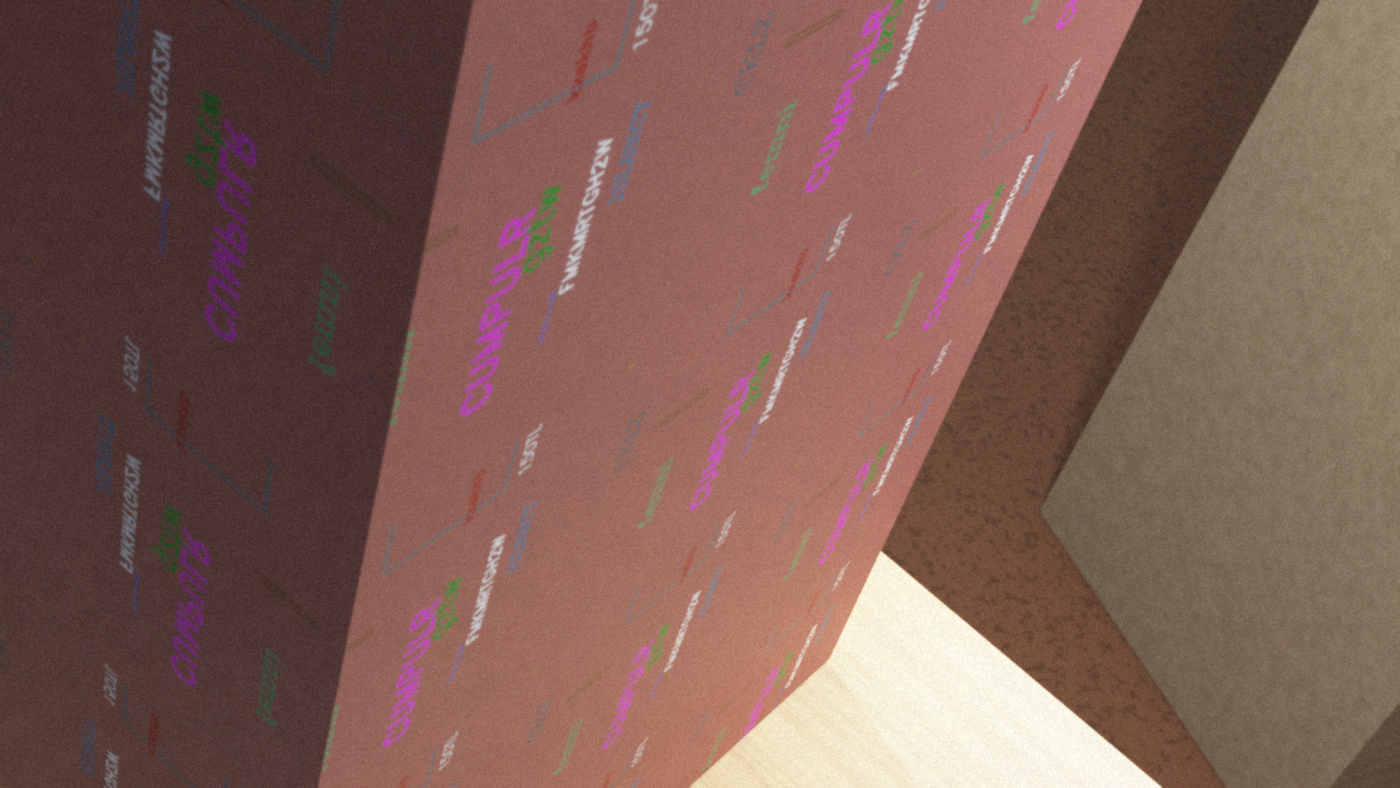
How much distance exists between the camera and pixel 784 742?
393 millimetres

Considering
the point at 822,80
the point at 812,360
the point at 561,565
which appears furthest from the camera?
the point at 812,360

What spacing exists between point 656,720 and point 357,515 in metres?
0.141

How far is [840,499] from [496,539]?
0.119 meters

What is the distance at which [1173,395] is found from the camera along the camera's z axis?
2.266 meters

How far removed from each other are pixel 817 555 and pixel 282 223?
0.586 feet

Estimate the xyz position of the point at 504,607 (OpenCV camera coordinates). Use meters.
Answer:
(-0.023, 0.025, 0.242)

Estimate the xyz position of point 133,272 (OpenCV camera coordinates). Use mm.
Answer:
(-56, -12, 204)

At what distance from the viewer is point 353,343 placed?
185mm

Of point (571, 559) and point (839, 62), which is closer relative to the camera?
point (839, 62)

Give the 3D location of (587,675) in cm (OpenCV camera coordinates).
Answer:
(-1.6, 3.9, 28.5)

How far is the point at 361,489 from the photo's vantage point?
0.196m

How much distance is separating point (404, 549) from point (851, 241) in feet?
0.262

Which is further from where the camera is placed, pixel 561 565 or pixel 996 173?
pixel 996 173

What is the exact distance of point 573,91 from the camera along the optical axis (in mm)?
176

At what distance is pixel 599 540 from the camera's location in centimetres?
25.4

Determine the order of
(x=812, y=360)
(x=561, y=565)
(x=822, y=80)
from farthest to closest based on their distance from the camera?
1. (x=812, y=360)
2. (x=561, y=565)
3. (x=822, y=80)

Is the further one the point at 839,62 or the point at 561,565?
the point at 561,565

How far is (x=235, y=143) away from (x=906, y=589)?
26.6cm

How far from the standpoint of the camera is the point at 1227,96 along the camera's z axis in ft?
10.770

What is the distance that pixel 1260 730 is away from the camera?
222.3 cm

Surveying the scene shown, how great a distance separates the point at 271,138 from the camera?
179 millimetres

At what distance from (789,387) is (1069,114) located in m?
0.065
